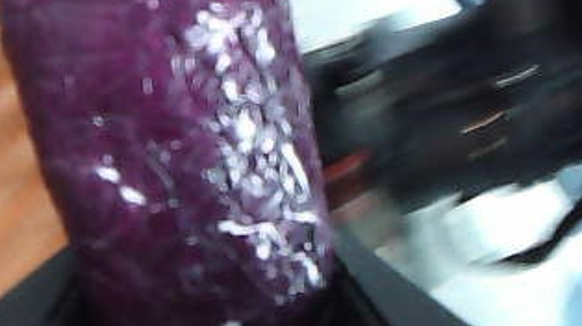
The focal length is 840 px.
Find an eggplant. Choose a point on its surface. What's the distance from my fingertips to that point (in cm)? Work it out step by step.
Where the fingertips would meet: pixel (213, 251), depth ≈ 13.3 cm
Eggplant: pixel (164, 134), depth ≈ 9.3 cm
Ahead = object depth - fingertip depth = 9.3 - 13.3 = -4.0 cm
Right of the fingertips ≈ -0.5 cm
Down from the fingertips ≈ -2.1 cm
Straight-line distance = √(ahead² + right² + down²) = √((-4.0)² + (-0.5)² + (-2.1)²) = 4.5 cm
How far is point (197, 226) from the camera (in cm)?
9.6
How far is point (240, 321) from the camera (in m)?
0.100
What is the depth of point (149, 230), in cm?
9.6
